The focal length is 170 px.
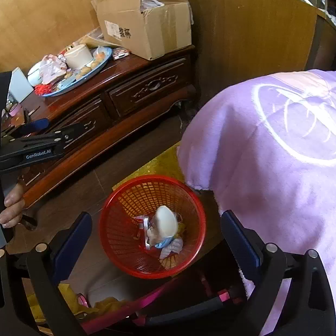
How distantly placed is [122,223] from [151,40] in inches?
20.65

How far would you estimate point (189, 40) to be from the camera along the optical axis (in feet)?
1.482

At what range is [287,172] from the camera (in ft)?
0.486

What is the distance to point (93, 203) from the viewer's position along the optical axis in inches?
27.61

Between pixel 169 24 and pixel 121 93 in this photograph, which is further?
pixel 121 93

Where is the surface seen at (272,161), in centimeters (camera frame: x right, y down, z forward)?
(11.9, -0.7, 16.3)

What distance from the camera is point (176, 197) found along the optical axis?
38.9 centimetres

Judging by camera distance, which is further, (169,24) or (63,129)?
(169,24)

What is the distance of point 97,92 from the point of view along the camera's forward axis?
0.443 m

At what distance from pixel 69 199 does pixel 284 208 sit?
84.8 cm

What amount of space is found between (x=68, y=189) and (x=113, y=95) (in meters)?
0.553

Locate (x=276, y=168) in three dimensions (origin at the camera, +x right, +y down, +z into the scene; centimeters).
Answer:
(12.2, 0.1, 15.9)

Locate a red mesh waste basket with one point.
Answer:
(126, 237)

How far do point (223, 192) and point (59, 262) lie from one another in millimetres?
248

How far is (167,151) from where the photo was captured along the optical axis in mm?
591

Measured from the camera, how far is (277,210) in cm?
15.7

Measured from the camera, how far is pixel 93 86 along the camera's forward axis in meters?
0.419

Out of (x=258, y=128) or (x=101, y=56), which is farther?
(x=101, y=56)
